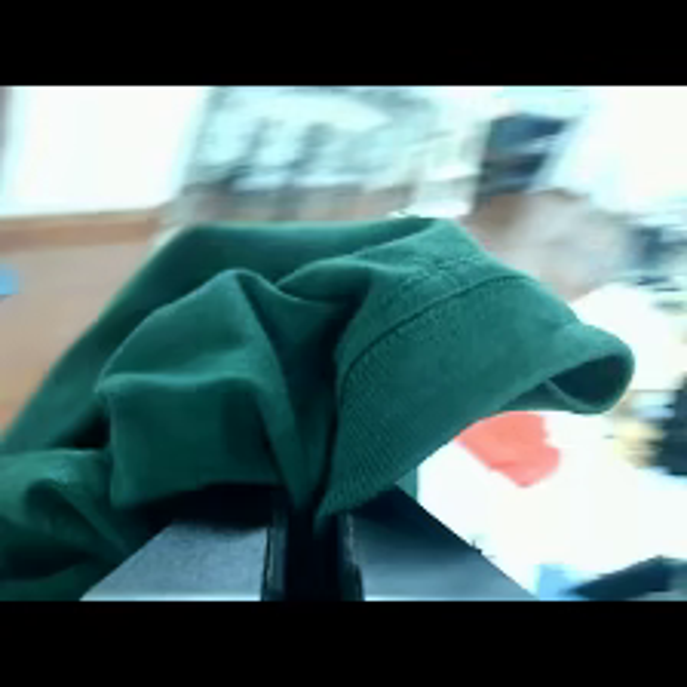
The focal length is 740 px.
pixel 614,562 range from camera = 124cm.
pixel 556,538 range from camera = 126cm.
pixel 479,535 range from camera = 119cm.
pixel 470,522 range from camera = 121cm.
